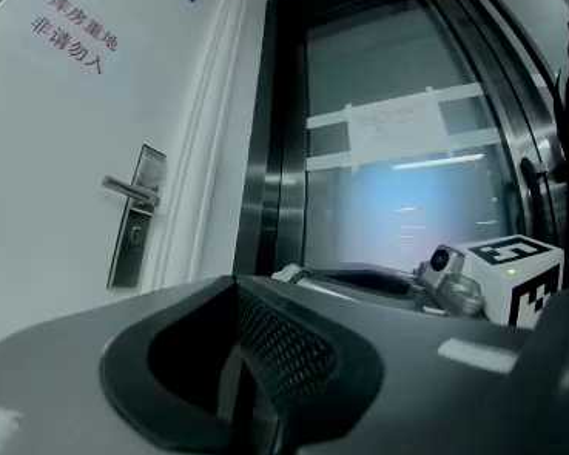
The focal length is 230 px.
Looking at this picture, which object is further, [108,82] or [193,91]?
[193,91]

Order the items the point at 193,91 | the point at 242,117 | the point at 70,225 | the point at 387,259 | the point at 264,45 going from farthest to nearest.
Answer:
1. the point at 264,45
2. the point at 242,117
3. the point at 387,259
4. the point at 193,91
5. the point at 70,225

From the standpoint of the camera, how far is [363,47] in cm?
87.1

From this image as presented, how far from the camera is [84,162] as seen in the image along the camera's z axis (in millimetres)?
331

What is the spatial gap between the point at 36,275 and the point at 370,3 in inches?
67.31

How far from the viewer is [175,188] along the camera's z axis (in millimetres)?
522

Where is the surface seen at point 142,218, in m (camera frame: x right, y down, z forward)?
(-0.315, -0.009, 0.463)

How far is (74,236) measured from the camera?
33.3cm

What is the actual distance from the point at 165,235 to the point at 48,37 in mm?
510

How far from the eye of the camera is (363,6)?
907 mm

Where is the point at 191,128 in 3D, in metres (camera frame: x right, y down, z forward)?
(-0.248, -0.265, 0.555)

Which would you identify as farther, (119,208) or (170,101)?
(170,101)

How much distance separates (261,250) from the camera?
2.530ft

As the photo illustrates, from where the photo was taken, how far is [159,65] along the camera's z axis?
1.500ft

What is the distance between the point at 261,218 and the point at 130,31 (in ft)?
2.214

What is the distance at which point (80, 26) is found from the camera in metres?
0.246

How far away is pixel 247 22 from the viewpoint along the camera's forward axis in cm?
82.4

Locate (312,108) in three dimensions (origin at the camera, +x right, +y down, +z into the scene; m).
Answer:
(0.136, -0.498, 0.917)

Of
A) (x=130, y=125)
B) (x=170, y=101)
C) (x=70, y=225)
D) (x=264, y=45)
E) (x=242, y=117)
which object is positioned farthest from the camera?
(x=264, y=45)

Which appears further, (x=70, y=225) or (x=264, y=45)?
(x=264, y=45)

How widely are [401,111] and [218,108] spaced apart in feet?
2.148

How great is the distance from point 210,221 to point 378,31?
3.747 feet

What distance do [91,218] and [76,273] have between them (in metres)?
0.114
